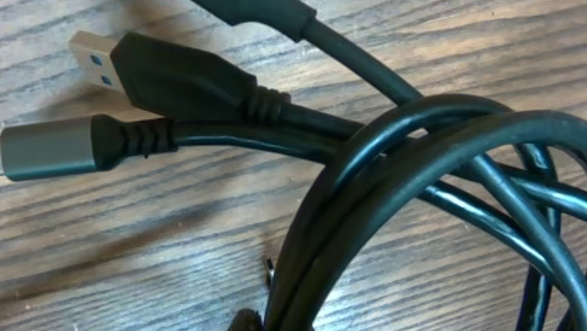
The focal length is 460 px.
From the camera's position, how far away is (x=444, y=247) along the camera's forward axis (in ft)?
0.586

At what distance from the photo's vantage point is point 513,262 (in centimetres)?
18.8

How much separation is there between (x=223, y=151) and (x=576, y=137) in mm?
98

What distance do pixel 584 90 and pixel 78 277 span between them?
0.196 meters

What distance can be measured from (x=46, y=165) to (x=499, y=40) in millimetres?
151

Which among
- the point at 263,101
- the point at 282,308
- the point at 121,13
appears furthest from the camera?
the point at 121,13

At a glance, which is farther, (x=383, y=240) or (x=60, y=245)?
(x=383, y=240)

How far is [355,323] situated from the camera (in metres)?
0.176

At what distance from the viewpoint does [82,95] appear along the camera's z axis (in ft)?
0.447

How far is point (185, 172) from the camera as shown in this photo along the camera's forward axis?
14.8 centimetres

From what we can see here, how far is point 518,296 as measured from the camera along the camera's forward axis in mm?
193

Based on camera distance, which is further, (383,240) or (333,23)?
(383,240)

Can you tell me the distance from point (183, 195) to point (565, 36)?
0.150 m

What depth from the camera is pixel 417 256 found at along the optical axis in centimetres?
17.6

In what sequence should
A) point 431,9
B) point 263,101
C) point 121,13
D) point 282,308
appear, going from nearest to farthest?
point 282,308
point 263,101
point 121,13
point 431,9

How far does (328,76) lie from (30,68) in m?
0.091

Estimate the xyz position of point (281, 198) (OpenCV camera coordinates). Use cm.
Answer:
(-0.4, 1.1, 15.8)

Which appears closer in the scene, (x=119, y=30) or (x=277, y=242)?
(x=119, y=30)

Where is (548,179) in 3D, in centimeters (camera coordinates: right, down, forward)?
(5.0, 0.3, 9.2)

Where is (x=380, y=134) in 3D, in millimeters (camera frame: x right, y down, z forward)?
(15, -5, 81)

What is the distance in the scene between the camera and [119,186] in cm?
14.4

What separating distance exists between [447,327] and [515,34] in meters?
0.115

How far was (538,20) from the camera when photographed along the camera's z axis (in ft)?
0.553
